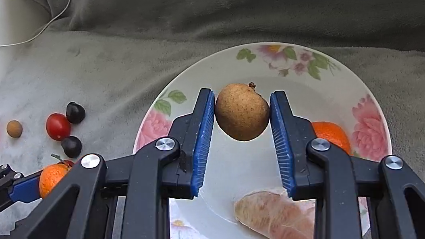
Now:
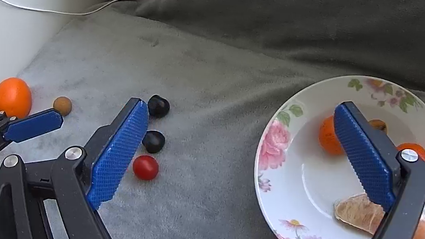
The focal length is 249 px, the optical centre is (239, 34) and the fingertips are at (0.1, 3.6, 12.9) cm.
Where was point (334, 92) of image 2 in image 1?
[221, 68]
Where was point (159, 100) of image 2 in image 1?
[74, 107]
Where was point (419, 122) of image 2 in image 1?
[340, 89]
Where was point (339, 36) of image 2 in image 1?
[233, 3]
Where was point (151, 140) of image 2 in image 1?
[68, 145]
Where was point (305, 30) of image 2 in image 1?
[198, 4]
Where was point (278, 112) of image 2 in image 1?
[156, 101]
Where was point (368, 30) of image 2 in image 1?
out of view
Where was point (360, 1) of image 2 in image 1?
out of view
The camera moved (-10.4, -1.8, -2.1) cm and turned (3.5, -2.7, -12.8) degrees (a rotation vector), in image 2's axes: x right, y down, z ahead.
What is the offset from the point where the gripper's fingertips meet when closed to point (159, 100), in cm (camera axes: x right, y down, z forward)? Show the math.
In image 1: (74, 107)
Lens distortion: too large to triangulate
Depth by eye ~ 24.9 cm
Right of the camera ~ -8.5 cm
Down from the camera ~ 7.1 cm
From the fingertips = (right, down, depth) - fingertips = (-8.5, 7.1, 24.9) - (0.1, 3.6, 12.9) = (-8.6, 3.5, 12.0) cm
Between the fingers? no
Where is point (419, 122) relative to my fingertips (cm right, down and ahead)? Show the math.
In image 1: (340, 89)
Lens distortion: too large to triangulate
Depth by eye ~ 17.9 cm
Right of the camera ~ 17.2 cm
Down from the camera ~ 8.3 cm
From the fingertips = (right, down, depth) - fingertips = (17.2, 8.3, 17.9) - (0.1, 3.6, 12.9) = (17.1, 4.7, 5.0) cm
Between the fingers? no
